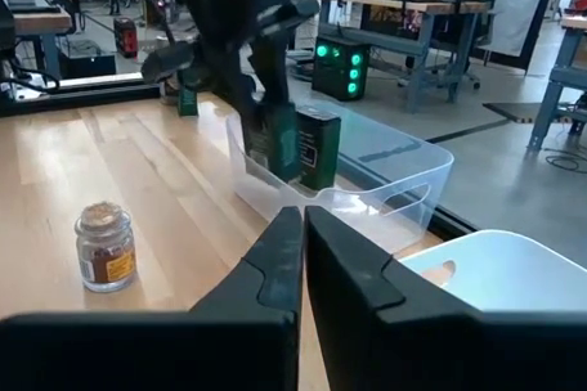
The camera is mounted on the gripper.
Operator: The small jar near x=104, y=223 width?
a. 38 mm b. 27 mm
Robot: a
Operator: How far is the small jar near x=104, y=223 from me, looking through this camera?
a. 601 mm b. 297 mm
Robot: b
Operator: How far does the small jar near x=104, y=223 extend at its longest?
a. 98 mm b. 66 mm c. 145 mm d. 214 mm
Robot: b
